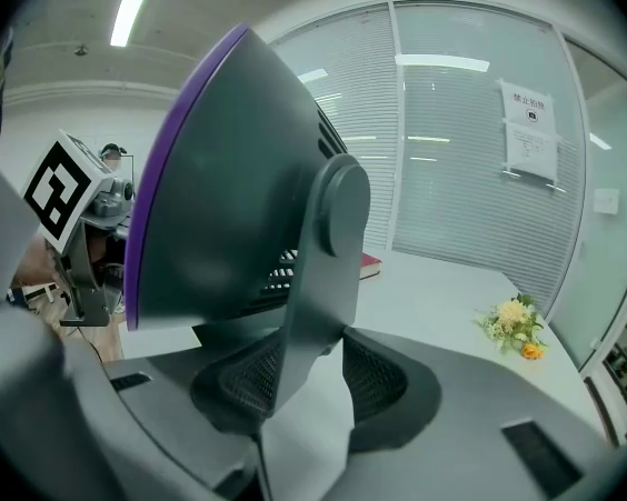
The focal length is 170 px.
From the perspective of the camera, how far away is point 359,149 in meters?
0.821

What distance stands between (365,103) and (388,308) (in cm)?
101.5

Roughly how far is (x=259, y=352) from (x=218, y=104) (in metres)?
0.107

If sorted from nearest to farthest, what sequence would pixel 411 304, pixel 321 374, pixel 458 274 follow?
pixel 321 374
pixel 411 304
pixel 458 274

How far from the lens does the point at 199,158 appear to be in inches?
1.76

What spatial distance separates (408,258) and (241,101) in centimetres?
85.4

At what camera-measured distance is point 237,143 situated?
51mm

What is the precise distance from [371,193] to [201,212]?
929 mm

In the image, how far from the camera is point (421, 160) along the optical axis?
0.685 metres

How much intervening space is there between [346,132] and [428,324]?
38.83 inches

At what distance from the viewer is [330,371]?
242 millimetres

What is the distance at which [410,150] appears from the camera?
69.7cm

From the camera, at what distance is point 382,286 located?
51.2 cm

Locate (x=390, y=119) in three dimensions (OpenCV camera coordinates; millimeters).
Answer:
(400, -678, 690)

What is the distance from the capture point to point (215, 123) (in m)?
0.044

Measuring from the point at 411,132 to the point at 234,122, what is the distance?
97.6 centimetres

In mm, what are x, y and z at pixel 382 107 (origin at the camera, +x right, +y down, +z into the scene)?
(368, -759, 687)

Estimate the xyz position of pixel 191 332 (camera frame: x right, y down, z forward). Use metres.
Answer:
(-0.258, 0.175, 0.291)

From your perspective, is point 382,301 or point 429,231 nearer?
point 382,301

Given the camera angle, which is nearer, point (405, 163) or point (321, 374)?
point (321, 374)

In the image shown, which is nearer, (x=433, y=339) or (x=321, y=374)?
(x=321, y=374)

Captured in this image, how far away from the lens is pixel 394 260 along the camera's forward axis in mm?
723

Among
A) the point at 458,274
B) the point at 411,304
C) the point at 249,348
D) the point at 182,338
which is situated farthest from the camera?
the point at 458,274
